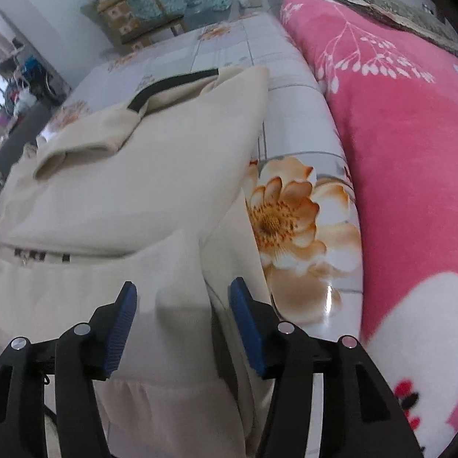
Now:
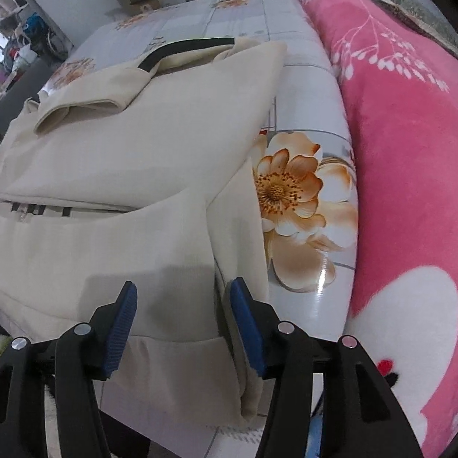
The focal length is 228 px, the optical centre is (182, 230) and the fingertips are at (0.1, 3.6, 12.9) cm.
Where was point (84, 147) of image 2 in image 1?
[81, 193]
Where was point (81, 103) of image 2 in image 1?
[75, 148]
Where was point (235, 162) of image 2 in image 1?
[228, 198]
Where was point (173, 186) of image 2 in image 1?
[167, 228]
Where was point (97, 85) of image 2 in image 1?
[90, 130]
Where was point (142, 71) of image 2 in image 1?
[131, 112]
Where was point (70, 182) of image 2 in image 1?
[69, 228]
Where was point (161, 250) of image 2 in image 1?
[157, 293]
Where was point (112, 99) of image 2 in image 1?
[104, 143]
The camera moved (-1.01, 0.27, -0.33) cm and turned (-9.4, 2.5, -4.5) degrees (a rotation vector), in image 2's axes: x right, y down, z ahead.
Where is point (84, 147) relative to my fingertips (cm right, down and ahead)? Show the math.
Same point in image 1: (81, 193)
Lens distortion: too large to triangulate
Depth ≈ 20.7 cm
Right of the camera ≈ -10.0 cm
Down from the camera ≈ -8.5 cm
From the fingertips = (right, down, depth) - fingertips = (-10.0, -8.5, 20.7) - (0.1, 3.6, 12.9) = (-10.1, -12.1, 7.8) cm
Is that point where the fingertips would close? no
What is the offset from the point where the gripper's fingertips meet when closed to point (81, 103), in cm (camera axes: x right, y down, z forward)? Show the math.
Same point in image 1: (75, 148)
Lens distortion: too large to triangulate
Depth ≈ 21.0 cm
Right of the camera ≈ -11.4 cm
Down from the camera ≈ -14.3 cm
From the fingertips = (right, down, depth) - fingertips = (-11.4, -14.3, 21.0) - (0.1, 3.6, 12.9) = (-11.5, -17.9, 8.1) cm
Is that point where the fingertips would close? no
